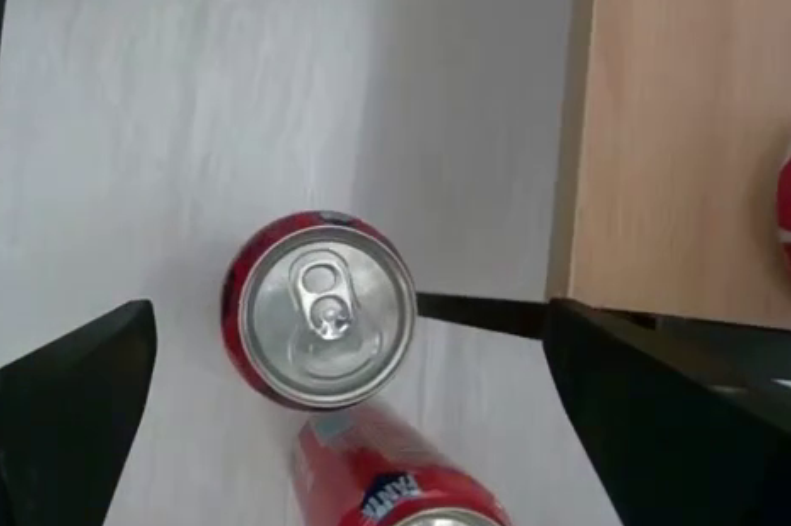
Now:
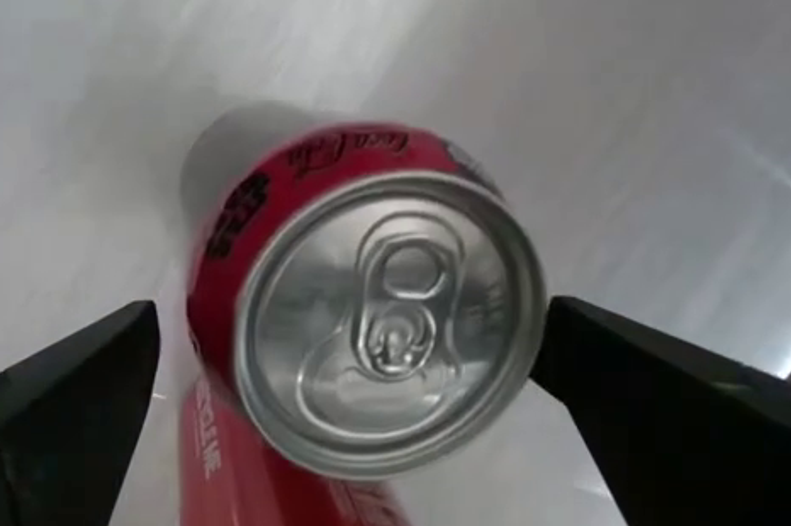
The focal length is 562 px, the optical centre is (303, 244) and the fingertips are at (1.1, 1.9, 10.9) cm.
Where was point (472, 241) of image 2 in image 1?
[357, 255]
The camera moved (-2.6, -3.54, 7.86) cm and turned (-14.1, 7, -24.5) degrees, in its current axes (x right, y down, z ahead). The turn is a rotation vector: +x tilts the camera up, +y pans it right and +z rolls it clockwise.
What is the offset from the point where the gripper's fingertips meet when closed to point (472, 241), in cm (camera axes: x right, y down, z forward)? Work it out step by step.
Match in image 1: (357, 255)
Lens distortion: small
With the camera's turn undone = (357, 255) rotated by (14.1, -7, 24.5) degrees = (310, 126)
Shift in x = 310 - 472 = -162 px
Pixels from centre = 310 - 303 = 7 px
Depth = (focal length * move right - pixels from centre * move ahead) / shift = (562 * (-2.6) - 7 * 7.86) / (-162) = (-1461.2 - 55.02) / (-162) = -1516.22 / (-162) = 9.4 cm
Right of the camera = (x - centre x) * depth / focal length = (472 - 303) * 9.4 / 562 = 2.8 cm
Down from the camera = (y - centre y) * depth / focal length = (241 - 244) * 9.4 / 562 = -0.1 cm
From the fingertips = (right, down, depth) - fingertips = (2.8, -0.1, 9.4) - (1.1, 1.9, 10.9) = (1.7, -2.0, -1.5) cm
Between the fingers? no
